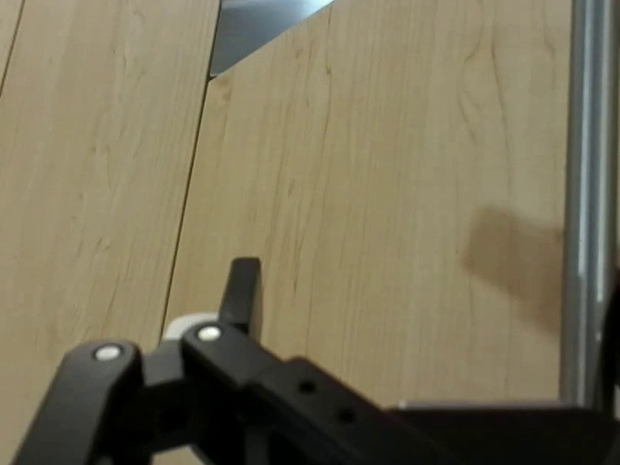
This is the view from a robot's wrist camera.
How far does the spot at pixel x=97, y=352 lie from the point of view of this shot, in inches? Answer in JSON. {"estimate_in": 4.1}
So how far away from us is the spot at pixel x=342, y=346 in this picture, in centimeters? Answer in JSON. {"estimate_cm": 36.0}
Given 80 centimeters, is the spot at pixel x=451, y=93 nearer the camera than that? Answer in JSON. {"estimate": true}
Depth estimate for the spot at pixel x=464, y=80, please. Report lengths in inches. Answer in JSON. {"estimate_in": 14.5}
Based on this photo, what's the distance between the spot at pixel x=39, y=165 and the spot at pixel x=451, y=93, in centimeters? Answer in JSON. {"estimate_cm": 37.7}
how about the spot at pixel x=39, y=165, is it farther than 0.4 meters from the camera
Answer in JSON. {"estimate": true}
